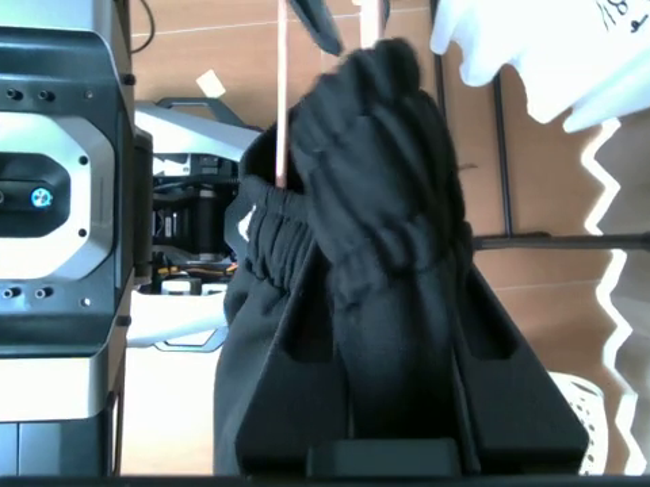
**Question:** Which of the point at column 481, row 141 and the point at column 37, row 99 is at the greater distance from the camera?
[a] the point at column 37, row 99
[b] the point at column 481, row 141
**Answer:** [b]

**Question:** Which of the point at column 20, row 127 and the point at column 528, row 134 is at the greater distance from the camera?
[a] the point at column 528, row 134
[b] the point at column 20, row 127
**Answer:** [a]

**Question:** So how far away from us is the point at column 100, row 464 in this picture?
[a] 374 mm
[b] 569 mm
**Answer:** [a]

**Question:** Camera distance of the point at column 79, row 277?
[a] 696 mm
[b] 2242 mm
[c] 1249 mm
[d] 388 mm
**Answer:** [d]

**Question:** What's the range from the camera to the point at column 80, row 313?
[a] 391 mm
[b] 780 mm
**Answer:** [a]

